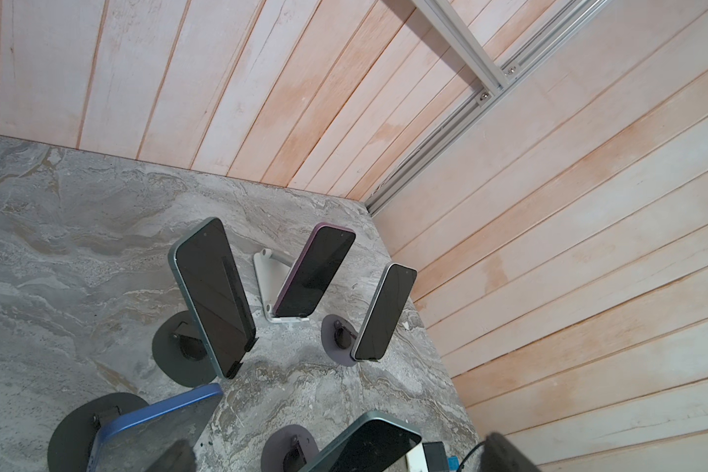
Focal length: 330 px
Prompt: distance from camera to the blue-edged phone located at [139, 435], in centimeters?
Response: The z-distance from the camera to the blue-edged phone located at [139, 435] is 18.8 centimeters.

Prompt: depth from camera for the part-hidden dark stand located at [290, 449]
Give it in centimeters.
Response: The part-hidden dark stand located at [290, 449] lies at roughly 40.4 centimeters from the camera.

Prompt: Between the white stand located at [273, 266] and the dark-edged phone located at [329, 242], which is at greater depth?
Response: Of the white stand located at [273, 266] and the dark-edged phone located at [329, 242], the one with the larger depth is the white stand.

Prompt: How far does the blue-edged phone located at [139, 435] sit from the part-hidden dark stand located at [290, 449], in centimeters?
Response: The actual distance between the part-hidden dark stand located at [290, 449] and the blue-edged phone located at [139, 435] is close to 25.2 centimeters.

